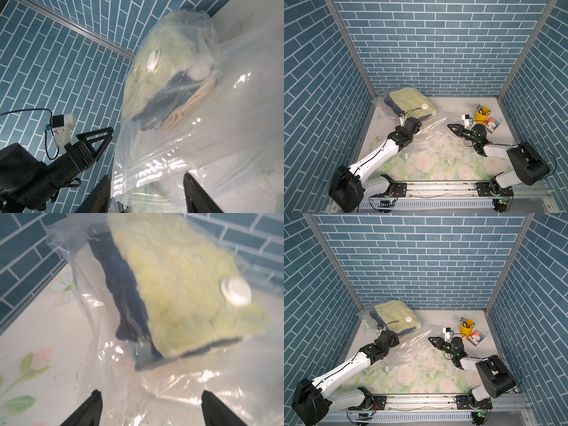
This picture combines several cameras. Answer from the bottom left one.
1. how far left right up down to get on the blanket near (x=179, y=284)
right 41 millimeters, up 57 millimeters
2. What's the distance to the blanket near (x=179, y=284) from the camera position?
179 millimeters
